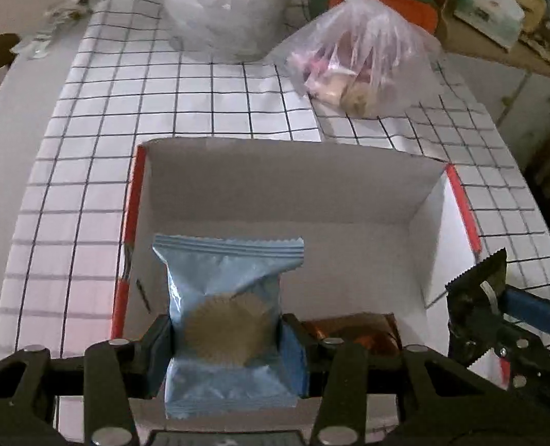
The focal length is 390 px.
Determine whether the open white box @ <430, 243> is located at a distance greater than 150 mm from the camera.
Yep.
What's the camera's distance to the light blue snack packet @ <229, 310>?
Roughly 134 mm.
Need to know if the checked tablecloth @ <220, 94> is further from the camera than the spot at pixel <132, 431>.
Yep.
